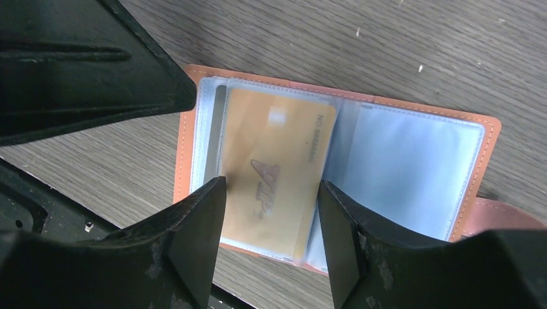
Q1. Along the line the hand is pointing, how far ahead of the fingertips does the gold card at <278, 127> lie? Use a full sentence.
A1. The forward offset of the gold card at <278, 127> from the gripper's fingertips along the gripper's pointing direction is 0.8 in.

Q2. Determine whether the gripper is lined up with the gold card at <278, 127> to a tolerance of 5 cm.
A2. Yes.

